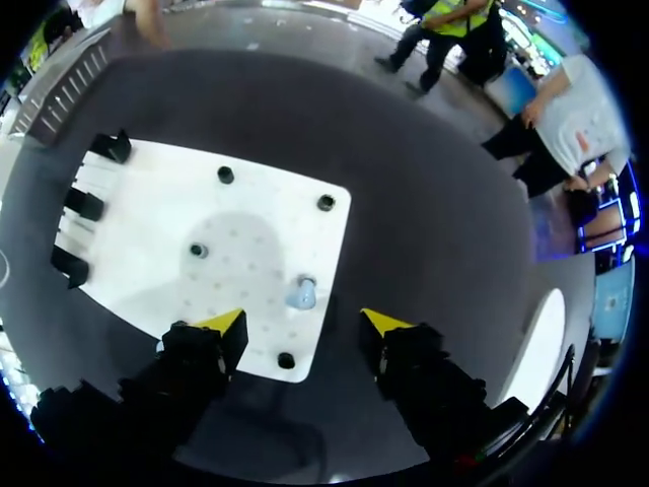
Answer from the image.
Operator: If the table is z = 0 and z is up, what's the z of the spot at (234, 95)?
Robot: 0.000 m
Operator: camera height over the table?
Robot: 0.159 m
